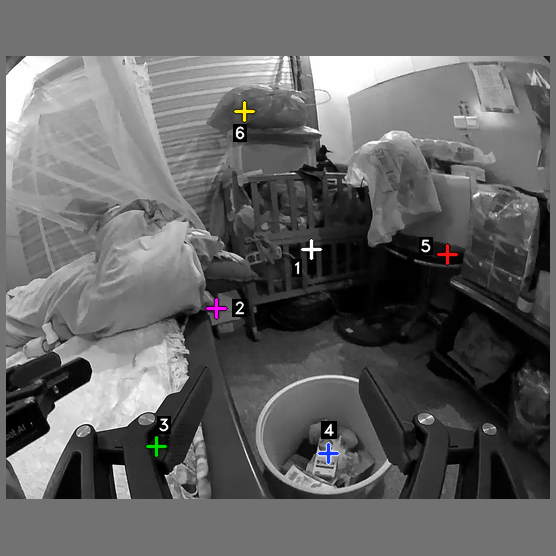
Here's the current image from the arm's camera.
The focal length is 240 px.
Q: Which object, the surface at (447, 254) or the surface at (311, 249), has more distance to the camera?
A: surface at (311, 249)
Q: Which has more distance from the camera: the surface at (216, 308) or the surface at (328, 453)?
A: surface at (216, 308)
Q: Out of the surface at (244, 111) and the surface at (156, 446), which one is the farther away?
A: surface at (244, 111)
